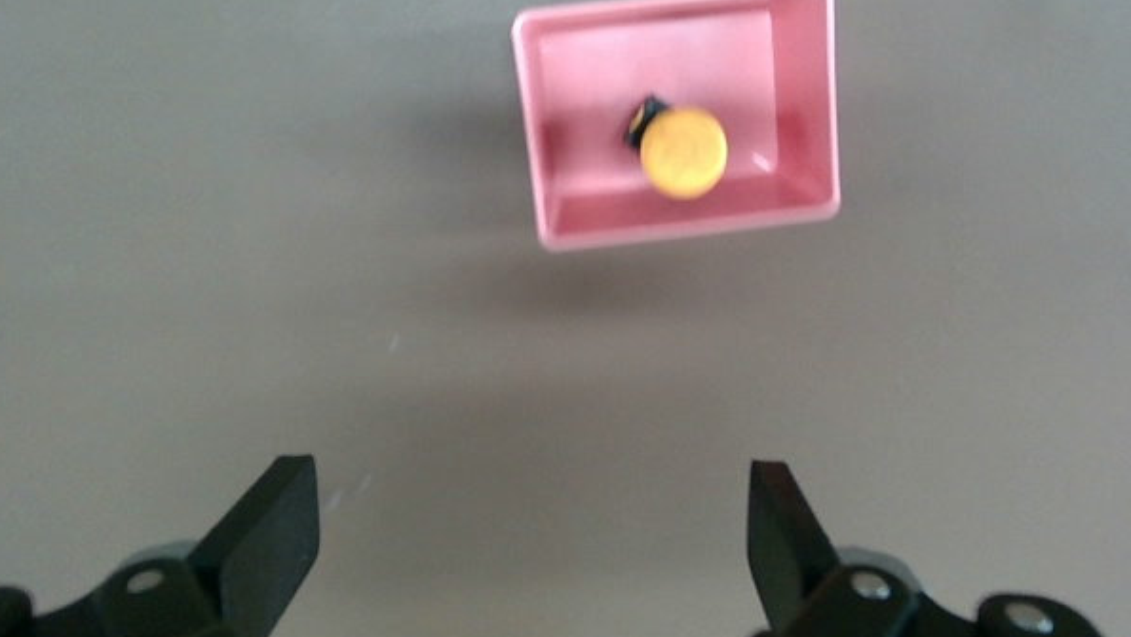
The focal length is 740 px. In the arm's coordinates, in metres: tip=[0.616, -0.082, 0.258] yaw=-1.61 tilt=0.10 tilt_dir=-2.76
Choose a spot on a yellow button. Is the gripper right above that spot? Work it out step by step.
Yellow button: pixel (683, 151)
Going straight down, the gripper lands at: (546, 224)
Offset right in the image ≈ 0.063 m
Offset up in the image ≈ 0.052 m
Image right, in the arm's axes = (cos(yaw), sin(yaw)) = (cos(-1.61), sin(-1.61)) = (-0.039, -0.999)
Image up, in the arm's axes = (-sin(yaw), cos(yaw)) = (0.999, -0.039)
Move = offset right · image right + offset up · image up = 0.063 · (-0.039, -0.999) + 0.052 · (0.999, -0.039) = (0.049, -0.065) m
Goal = tip + move = (0.616, -0.082) + (0.049, -0.065) = (0.665, -0.147) m
Length of the move = √(0.049² + (-0.065)²) = 0.081 m
Lined up (within 0.02 m)? 0.081 ≥ 0.02, so no
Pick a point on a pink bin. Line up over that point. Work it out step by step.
Pink bin: pixel (738, 52)
Going straight down, the gripper lands at: (546, 224)
Offset right in the image ≈ 0.106 m
Offset up in the image ≈ 0.095 m
Image right, in the arm's axes = (cos(yaw), sin(yaw)) = (cos(-1.61), sin(-1.61)) = (-0.039, -0.999)
Image up, in the arm's axes = (-sin(yaw), cos(yaw)) = (0.999, -0.039)
Move = offset right · image right + offset up · image up = 0.106 · (-0.039, -0.999) + 0.095 · (0.999, -0.039) = (0.091, -0.110) m
Goal = tip + move = (0.616, -0.082) + (0.091, -0.110) = (0.707, -0.192) m
Length of the move = √(0.091² + (-0.110)²) = 0.143 m
Lined up before moving (within 0.02 m)? 0.143 ≥ 0.02, so no
